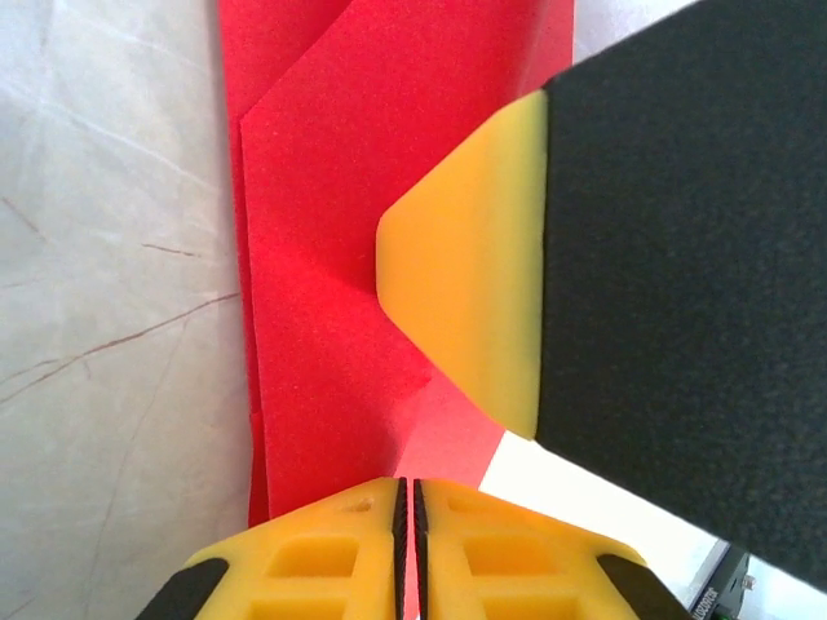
What's the straight-line gap from fingertip to the red paper at pixel 324,194? Tell me briefly.
approx 5.7 cm
